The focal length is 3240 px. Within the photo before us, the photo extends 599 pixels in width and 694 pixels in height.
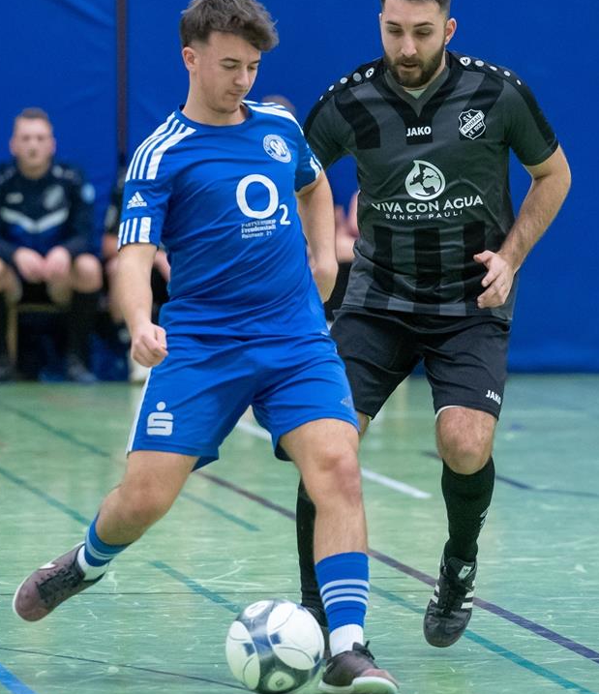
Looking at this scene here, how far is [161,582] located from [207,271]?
8.96 ft

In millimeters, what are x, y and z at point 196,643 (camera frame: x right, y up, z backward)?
(-312, -901, -9856)

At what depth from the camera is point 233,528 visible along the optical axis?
45.1 feet

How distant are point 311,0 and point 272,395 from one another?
16598 mm

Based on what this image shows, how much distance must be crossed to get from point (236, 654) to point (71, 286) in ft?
50.8

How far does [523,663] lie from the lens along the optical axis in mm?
9417

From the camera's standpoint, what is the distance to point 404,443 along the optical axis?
1881 centimetres

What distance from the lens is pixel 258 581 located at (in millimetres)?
11644

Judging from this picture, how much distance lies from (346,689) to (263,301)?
1204 mm

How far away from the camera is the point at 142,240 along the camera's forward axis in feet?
29.2

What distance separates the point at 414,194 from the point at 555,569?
7.75 feet

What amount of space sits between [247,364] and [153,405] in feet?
0.95

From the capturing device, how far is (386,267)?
10.5 meters

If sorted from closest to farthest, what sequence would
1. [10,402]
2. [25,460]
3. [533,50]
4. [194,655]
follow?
[194,655] → [25,460] → [10,402] → [533,50]

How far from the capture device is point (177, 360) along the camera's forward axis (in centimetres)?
909

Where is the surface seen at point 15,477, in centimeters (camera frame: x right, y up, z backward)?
(-141, -65, -1610)

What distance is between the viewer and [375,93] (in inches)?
414

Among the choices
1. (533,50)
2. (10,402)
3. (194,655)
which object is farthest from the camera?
(533,50)

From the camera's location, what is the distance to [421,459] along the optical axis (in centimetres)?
1769

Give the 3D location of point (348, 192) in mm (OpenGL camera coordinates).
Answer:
(393, 1234, -25792)

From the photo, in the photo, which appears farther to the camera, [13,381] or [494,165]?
[13,381]

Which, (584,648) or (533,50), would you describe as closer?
(584,648)

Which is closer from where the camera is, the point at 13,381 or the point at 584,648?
the point at 584,648
